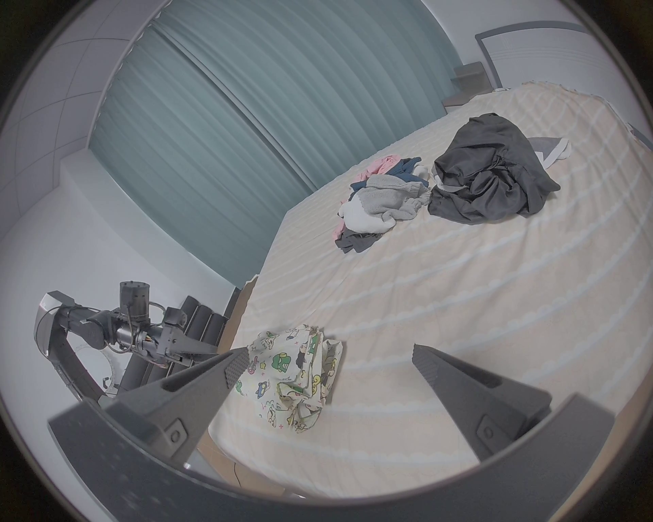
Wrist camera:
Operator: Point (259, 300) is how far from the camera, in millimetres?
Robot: 715 millimetres.
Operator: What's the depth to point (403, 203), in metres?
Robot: 0.457 metres.
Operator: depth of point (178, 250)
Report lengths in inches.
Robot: 65.8 inches.
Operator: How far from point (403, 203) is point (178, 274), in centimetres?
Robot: 220.3 centimetres.
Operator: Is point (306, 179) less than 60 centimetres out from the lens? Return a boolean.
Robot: False
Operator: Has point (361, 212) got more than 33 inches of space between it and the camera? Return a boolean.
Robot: False
